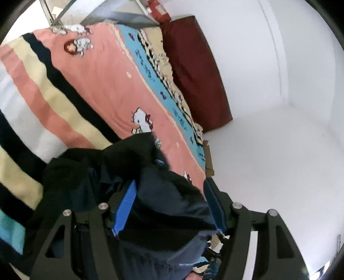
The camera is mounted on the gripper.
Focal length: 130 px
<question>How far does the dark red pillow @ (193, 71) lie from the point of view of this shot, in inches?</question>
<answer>~48.9 inches</answer>
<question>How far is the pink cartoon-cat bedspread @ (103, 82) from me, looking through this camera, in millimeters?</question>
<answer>~348 millimeters</answer>
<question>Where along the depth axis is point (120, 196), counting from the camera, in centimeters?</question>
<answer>~8.7 centimeters</answer>
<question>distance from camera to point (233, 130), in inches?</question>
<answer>~65.0 inches</answer>
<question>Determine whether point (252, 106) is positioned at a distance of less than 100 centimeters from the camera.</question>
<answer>no</answer>
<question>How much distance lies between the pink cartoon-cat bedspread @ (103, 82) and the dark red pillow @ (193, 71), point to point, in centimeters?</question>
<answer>~116.8 centimeters</answer>
